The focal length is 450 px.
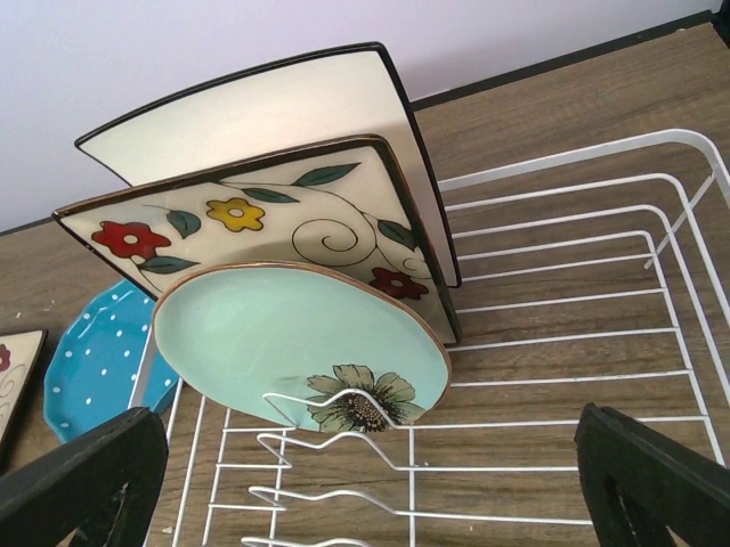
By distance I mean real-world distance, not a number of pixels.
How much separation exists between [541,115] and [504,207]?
0.402ft

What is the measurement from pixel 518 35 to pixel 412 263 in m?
0.38

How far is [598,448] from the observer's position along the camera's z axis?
0.09 m

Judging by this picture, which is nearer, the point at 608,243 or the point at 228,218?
the point at 228,218

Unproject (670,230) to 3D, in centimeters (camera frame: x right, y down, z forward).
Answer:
(21.8, -3.0, 31.3)

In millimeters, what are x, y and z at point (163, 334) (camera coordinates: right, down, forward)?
(-131, 40, 291)

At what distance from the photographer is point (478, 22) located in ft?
1.59

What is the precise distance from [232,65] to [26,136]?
0.32m

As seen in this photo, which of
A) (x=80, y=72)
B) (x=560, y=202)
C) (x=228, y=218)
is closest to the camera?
(x=228, y=218)

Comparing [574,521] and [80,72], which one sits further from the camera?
[80,72]

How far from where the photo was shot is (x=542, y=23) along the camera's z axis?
1.607 feet

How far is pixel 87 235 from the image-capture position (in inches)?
10.72

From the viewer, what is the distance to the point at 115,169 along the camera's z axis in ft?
1.00

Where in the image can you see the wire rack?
(570, 337)

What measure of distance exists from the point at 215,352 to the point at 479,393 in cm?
20.5

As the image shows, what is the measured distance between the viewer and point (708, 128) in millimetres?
394

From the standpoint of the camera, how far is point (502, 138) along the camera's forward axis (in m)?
0.47

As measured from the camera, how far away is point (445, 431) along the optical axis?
35.0cm
